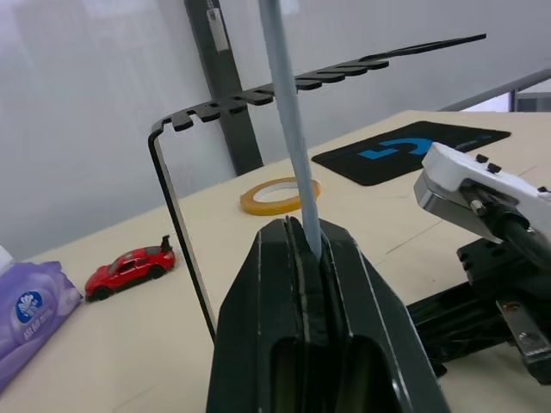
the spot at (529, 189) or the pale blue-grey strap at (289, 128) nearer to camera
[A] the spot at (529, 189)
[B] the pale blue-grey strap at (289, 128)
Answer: [B] the pale blue-grey strap at (289, 128)
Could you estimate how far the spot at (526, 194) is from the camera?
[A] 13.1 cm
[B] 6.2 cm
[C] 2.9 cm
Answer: [A] 13.1 cm
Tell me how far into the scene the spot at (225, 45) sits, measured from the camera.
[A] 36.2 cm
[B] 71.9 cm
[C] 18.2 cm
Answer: [B] 71.9 cm
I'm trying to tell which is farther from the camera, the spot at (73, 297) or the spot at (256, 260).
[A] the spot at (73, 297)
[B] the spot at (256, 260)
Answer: [A] the spot at (73, 297)
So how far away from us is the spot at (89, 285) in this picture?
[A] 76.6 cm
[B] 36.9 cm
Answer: [B] 36.9 cm
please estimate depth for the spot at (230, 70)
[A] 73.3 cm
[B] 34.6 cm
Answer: [A] 73.3 cm
